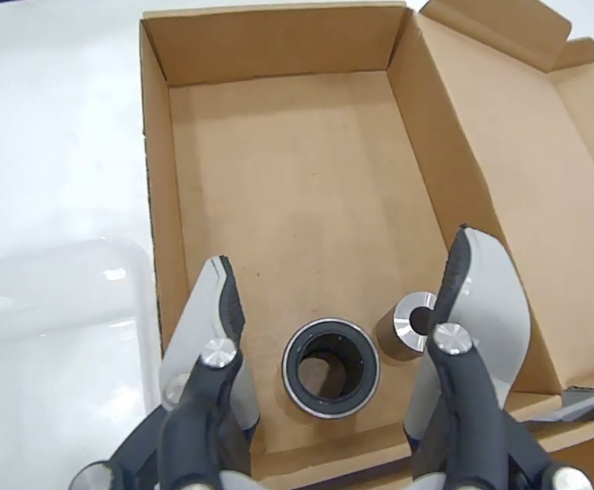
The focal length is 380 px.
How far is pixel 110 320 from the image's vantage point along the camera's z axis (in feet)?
0.900

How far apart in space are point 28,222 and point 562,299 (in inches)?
15.19

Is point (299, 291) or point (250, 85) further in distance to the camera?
point (250, 85)

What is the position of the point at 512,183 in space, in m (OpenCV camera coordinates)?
(0.155, -0.045, 0.254)

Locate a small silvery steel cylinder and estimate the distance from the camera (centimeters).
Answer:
(402, 331), 22.0 centimeters

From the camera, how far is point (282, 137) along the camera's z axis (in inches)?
12.97

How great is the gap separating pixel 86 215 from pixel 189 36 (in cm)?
15.8

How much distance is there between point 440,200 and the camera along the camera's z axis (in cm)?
29.6

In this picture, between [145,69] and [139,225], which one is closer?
[145,69]

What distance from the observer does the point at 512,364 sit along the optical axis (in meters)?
0.084

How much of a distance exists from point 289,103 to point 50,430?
0.986 feet

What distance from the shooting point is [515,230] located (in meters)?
0.232

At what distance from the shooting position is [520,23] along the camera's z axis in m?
0.330

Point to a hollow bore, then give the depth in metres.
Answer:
[331, 368], 0.252 metres

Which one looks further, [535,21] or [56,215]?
[535,21]

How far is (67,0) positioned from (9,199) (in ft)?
0.713

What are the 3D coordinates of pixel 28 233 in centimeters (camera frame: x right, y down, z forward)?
(-19.8, -0.9, 30.0)

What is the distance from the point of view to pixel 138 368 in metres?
0.264

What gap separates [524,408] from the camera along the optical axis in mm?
187
